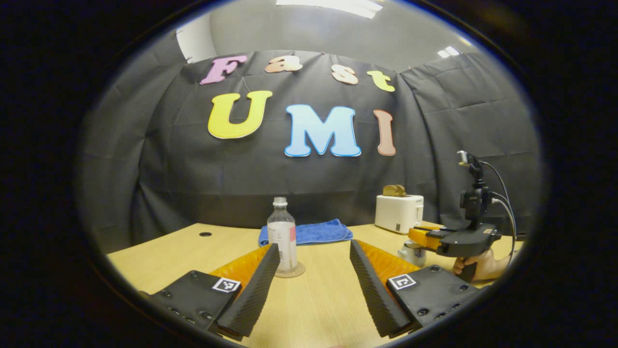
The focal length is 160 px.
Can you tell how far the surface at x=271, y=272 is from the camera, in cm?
Maybe 10.2 centimeters.
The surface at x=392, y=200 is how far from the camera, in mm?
Roughly 579 millimeters from the viewpoint.
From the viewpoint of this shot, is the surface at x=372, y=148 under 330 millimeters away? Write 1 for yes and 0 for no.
0
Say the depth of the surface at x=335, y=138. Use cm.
I'd say 74.3 centimeters.
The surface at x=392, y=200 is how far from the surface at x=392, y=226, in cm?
Around 12.7 centimeters.
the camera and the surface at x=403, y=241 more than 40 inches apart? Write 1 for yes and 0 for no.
0
